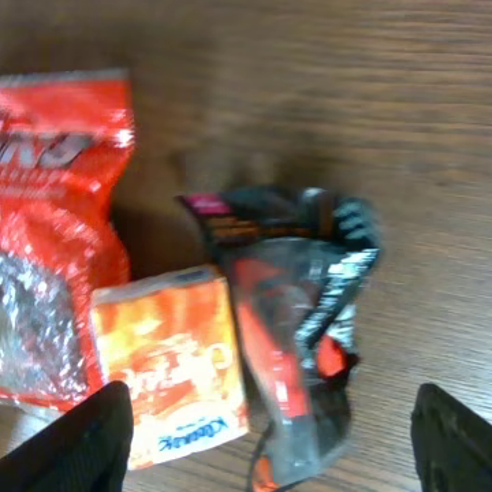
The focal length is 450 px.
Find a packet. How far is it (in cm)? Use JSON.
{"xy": [161, 316], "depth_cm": 16.9}
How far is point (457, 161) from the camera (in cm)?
16.4
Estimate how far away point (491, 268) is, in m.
0.170
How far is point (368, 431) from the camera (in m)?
0.199
